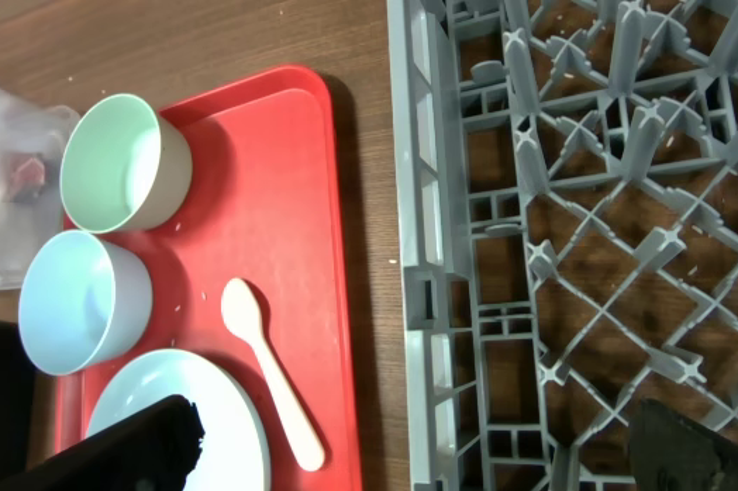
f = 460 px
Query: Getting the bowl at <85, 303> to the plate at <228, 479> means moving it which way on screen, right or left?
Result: Right.
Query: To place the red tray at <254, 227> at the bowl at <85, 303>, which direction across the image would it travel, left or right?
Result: Left.
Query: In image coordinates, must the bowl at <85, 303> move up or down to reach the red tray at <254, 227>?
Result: Up.
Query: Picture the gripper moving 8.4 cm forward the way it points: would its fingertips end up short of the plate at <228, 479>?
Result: Yes.
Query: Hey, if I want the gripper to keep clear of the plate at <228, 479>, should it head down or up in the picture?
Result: Up.
